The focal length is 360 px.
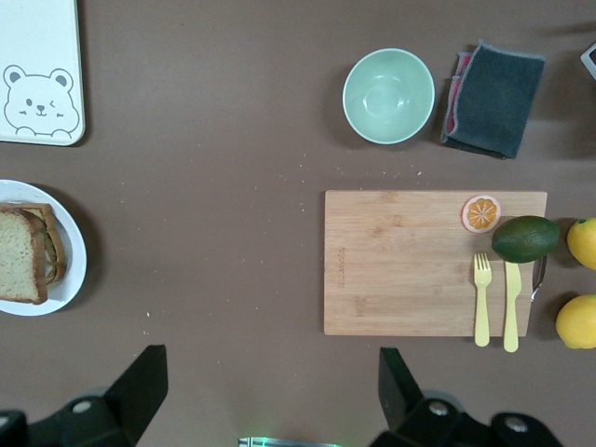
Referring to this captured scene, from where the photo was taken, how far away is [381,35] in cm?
50.3

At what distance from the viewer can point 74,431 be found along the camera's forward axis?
95 mm

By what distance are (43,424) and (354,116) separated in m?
0.476

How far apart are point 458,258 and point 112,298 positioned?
1.887 ft

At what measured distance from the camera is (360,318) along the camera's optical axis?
1.915ft

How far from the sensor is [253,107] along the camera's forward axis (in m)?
0.533

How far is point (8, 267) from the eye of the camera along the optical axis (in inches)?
21.15

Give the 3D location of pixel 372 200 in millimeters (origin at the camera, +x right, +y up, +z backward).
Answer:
(107, 37, -541)

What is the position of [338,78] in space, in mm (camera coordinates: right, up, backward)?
(55, 211, -518)

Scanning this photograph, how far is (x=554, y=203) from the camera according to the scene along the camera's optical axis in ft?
1.779

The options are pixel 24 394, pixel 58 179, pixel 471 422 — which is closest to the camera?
pixel 471 422

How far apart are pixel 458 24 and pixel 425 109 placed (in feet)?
0.448

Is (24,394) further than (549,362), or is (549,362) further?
(24,394)

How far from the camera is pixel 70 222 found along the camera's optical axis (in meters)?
0.552

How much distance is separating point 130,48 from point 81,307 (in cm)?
43.5

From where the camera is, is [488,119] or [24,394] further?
[24,394]

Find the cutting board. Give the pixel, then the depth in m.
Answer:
(409, 262), 0.559 m

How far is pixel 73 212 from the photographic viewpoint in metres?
0.583
